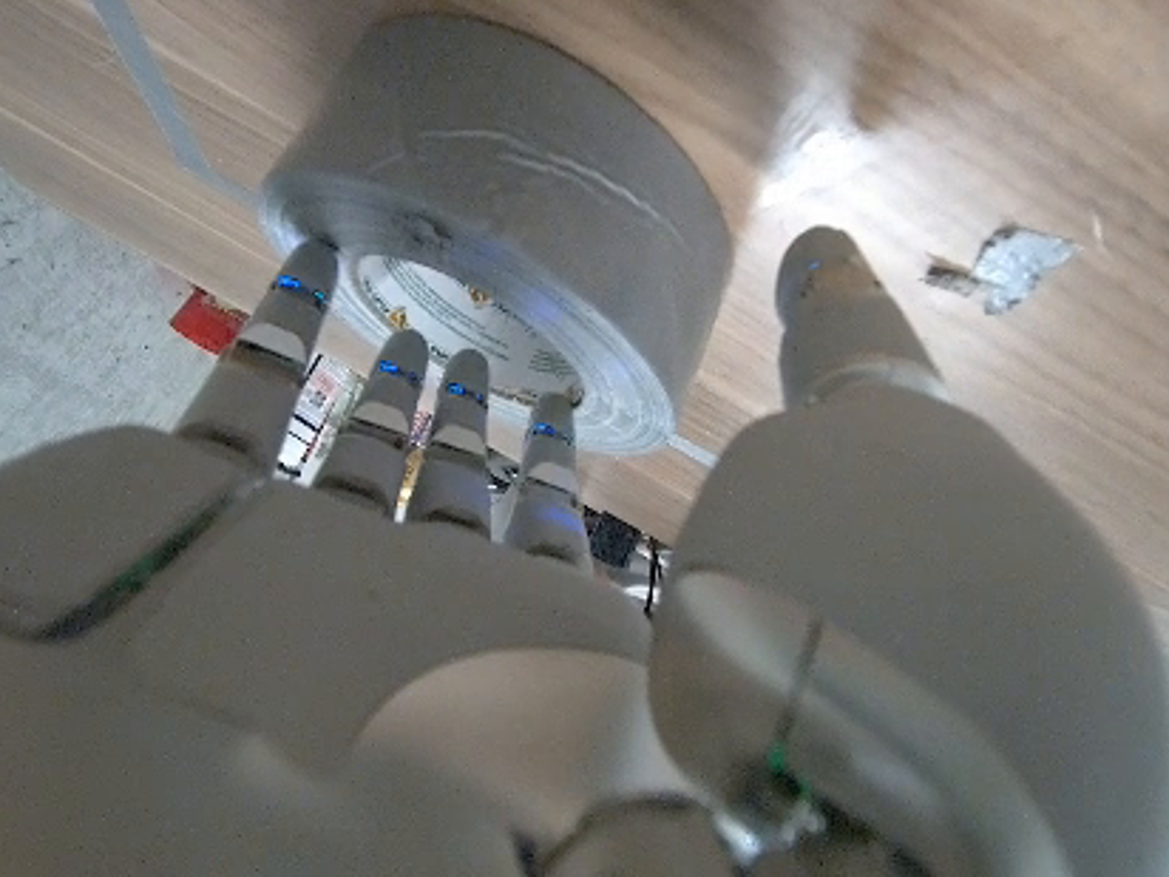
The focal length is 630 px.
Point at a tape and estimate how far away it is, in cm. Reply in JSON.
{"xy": [514, 194], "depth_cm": 14.0}
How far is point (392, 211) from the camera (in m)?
0.14
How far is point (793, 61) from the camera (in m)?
0.13
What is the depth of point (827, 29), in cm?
11.8
